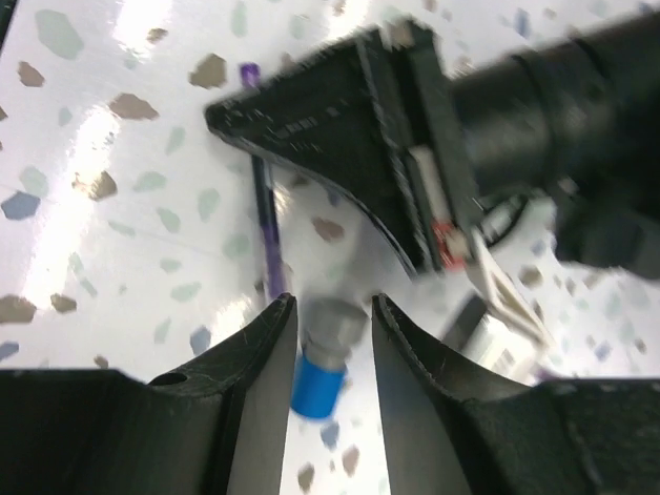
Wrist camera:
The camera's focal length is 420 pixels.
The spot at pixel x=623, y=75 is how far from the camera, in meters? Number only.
0.15
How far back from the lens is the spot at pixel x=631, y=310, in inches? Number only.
13
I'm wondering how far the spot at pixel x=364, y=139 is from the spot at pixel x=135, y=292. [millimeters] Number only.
139
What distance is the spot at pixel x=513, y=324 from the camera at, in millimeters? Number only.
158
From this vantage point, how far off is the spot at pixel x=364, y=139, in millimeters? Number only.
172
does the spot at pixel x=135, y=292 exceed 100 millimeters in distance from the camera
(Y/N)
Y
